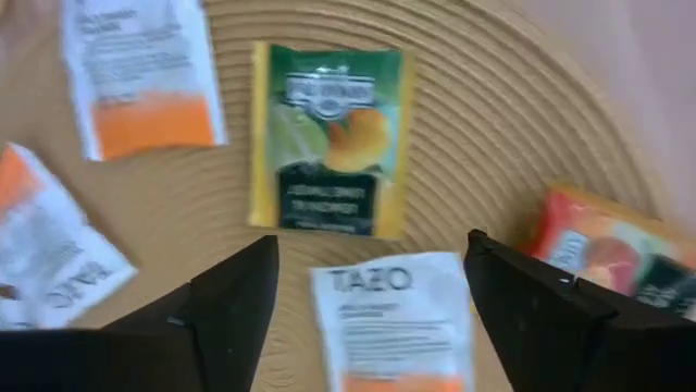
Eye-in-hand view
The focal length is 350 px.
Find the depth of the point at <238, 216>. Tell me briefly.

0.160 m or so.

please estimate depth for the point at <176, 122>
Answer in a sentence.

The point at <176, 122> sits about 0.152 m away.

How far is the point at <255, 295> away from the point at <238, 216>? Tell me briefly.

About 0.082 m apart.

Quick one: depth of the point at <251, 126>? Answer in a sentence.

The point at <251, 126> sits about 0.153 m away.

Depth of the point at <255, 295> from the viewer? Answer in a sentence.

Its depth is about 0.084 m.

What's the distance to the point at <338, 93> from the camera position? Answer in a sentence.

That's 0.143 m.

